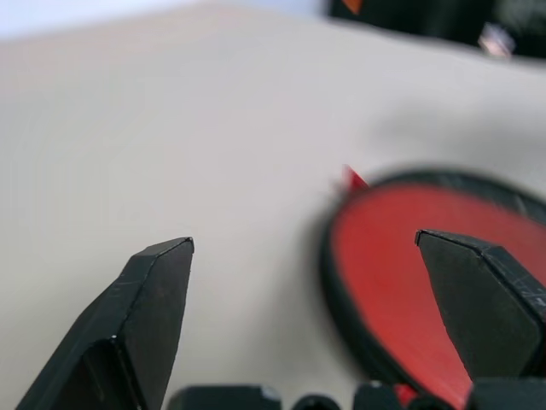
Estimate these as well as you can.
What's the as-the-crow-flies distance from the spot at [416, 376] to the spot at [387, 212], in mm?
106 mm
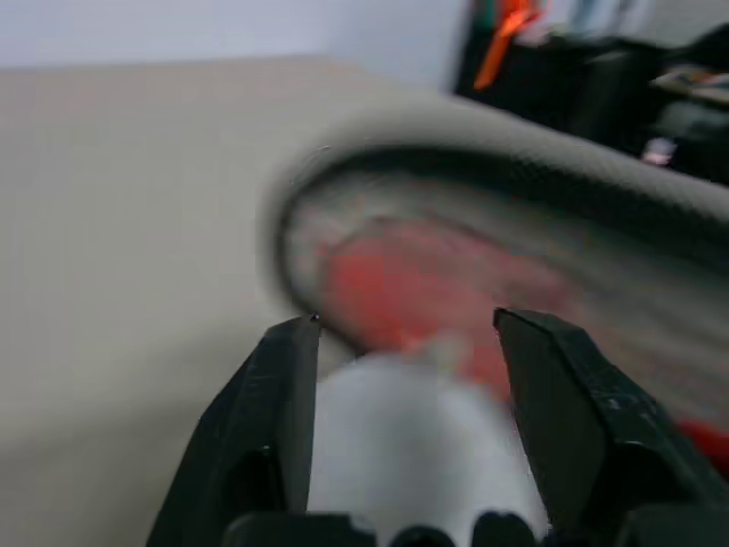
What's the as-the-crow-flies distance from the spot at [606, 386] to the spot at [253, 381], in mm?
55 mm
